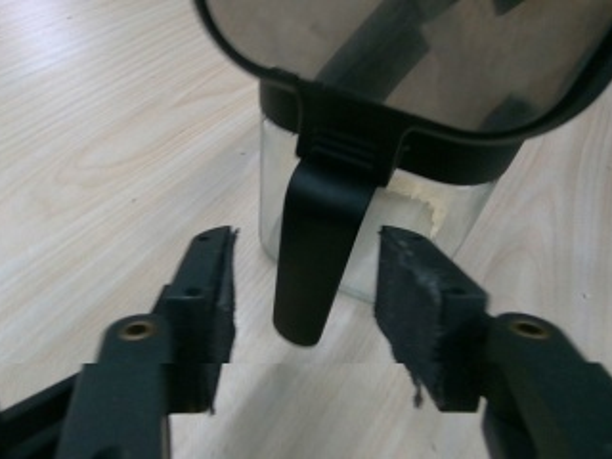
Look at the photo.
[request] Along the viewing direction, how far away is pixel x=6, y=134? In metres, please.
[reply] about 0.209 metres
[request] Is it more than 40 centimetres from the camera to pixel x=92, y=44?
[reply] no
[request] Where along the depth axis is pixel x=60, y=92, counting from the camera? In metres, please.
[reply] about 0.240 metres
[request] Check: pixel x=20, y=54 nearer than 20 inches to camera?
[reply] yes
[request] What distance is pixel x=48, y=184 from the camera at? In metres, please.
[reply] about 0.188 metres
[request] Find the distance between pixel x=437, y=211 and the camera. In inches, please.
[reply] about 4.3 inches
